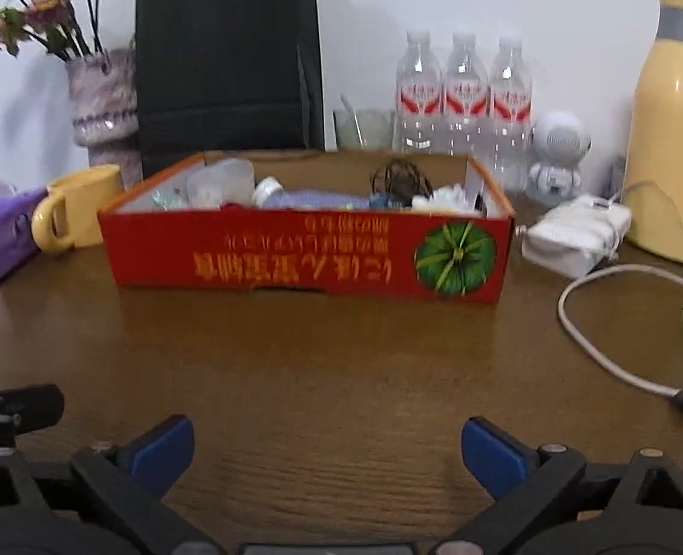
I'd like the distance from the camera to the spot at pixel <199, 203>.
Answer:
46.6 centimeters
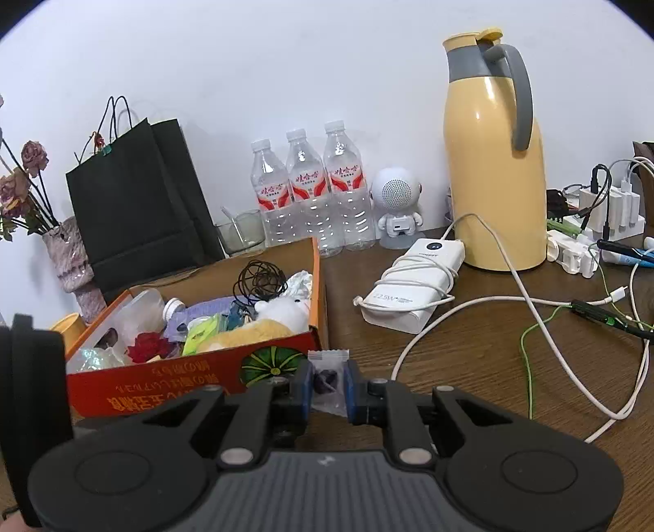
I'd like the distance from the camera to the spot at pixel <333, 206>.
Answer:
49.5 centimeters
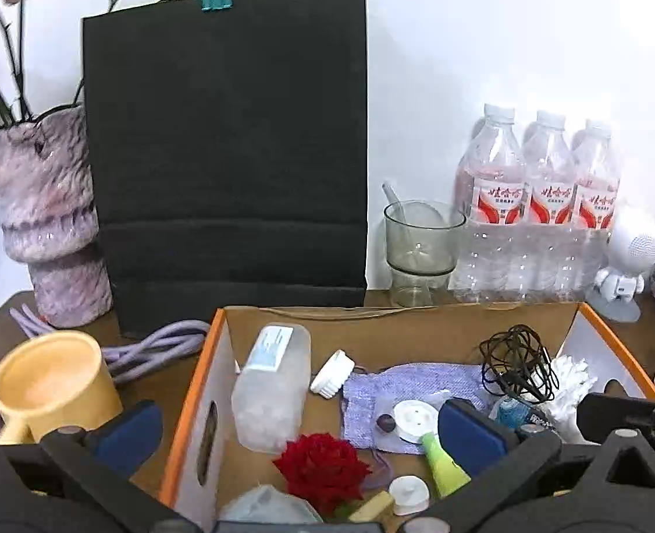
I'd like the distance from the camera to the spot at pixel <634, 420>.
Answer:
11.3 centimeters
